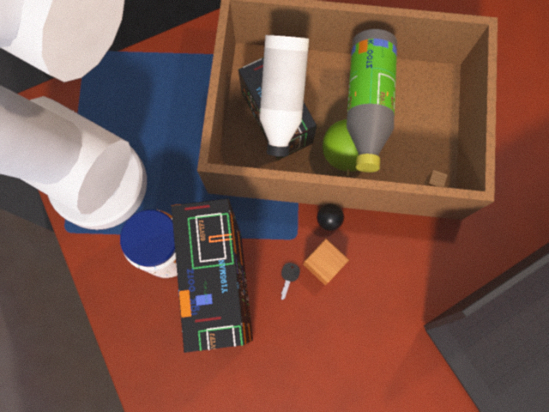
From the viewpoint of this photo, the jar near (150, 242) is 0.673 meters away.
Of the pair the box near (210, 276) and the ball near (330, 216), the one farther out is the ball.
Of the bottle near (282, 90) and the spot at (341, 89), the one in front from the camera's view is the bottle near (282, 90).
Along the optical axis, the spot at (297, 167) is offset behind the spot at (29, 161) by 0.279 meters.
With the spot at (229, 310) set to zero depth, the spot at (232, 184) sits at 0.189 meters.
Between the spot at (344, 257) and the spot at (39, 371), the one that lies farther from the camera is the spot at (39, 371).
The segment joining the spot at (232, 184) and the spot at (344, 257) has a length of 0.185 meters.
As the crow flies, the jar near (150, 242) to the box near (210, 276) is 0.141 meters.
